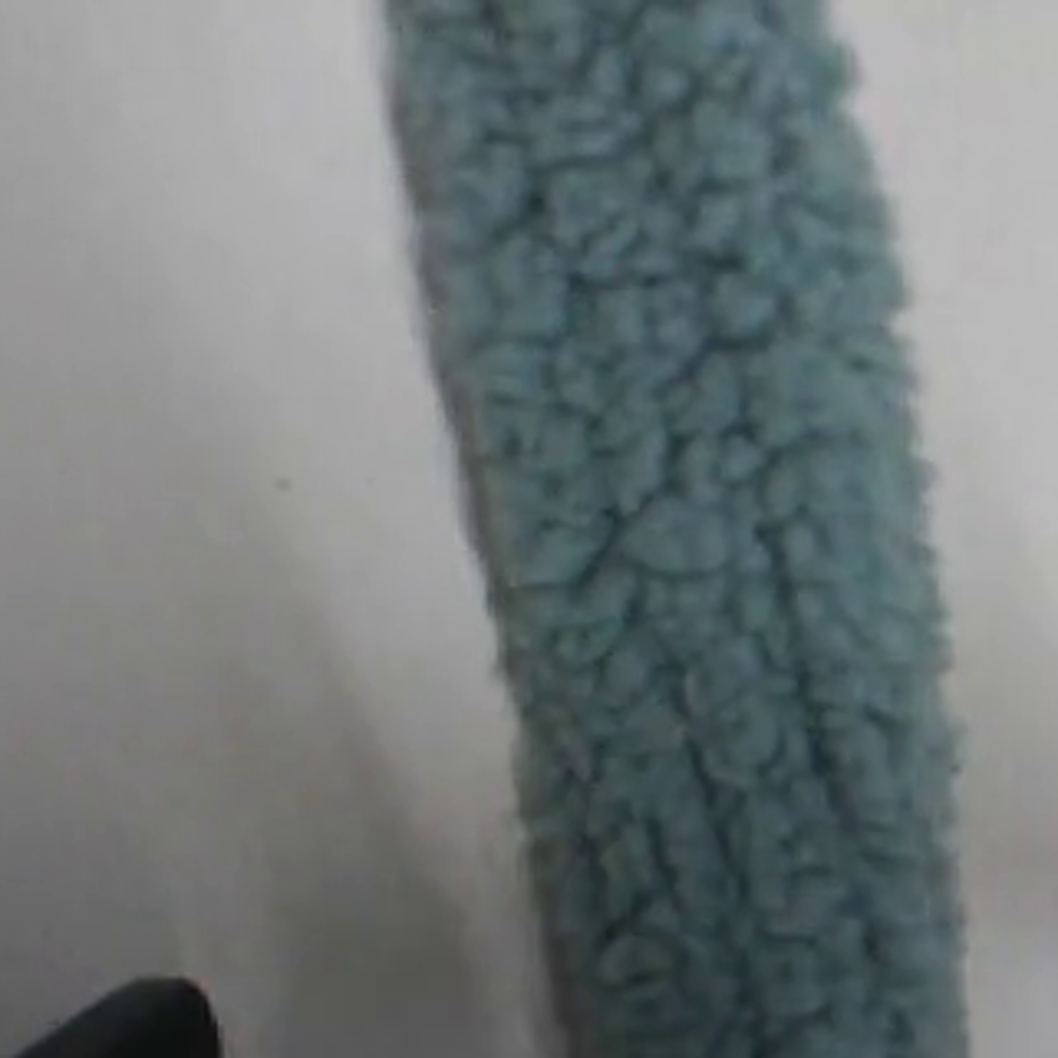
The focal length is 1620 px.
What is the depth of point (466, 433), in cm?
12.5
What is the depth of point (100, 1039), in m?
0.10
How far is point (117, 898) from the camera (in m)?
0.12
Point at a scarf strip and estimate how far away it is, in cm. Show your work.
Pixel: (723, 763)
Opposite edges: (517, 789), (947, 719)
Size in the image = sqrt((947 - 517)^2 + (789 - 719)^2) = 436 px
True size: about 3.4 cm
Distance = focal length * true size / size in the image = 1620 * 3.4 / 436 = 12.6 cm
